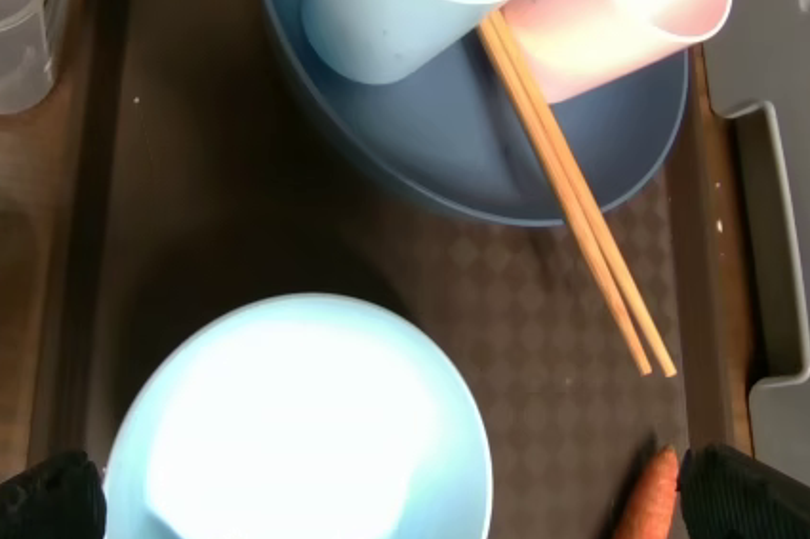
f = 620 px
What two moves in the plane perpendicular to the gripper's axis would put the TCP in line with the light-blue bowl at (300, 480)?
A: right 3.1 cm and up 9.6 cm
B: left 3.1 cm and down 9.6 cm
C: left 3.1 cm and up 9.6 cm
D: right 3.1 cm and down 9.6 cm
B
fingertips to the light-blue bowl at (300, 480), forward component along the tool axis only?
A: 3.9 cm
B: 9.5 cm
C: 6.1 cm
B
